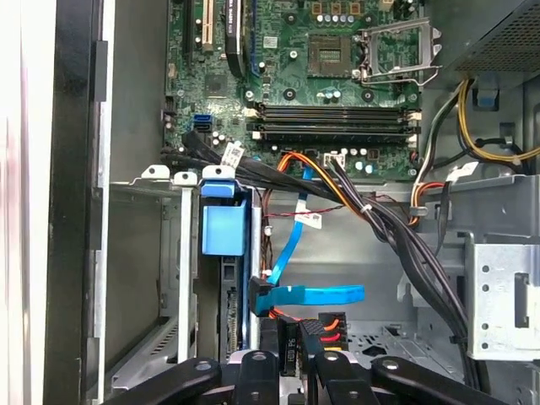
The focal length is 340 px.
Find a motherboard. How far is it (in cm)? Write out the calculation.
Pixel: (265, 75)
Opposite edges: (166, 91), (418, 91)
Apparent span = 418 - 166 = 252 px
True span ≈ 24.5 cm
Distance = focal length × true span / apparent span = 340 × 24.5 / 252 = 33.1 cm
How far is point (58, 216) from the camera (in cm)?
16.5
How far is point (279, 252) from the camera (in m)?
0.338
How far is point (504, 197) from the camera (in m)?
0.200
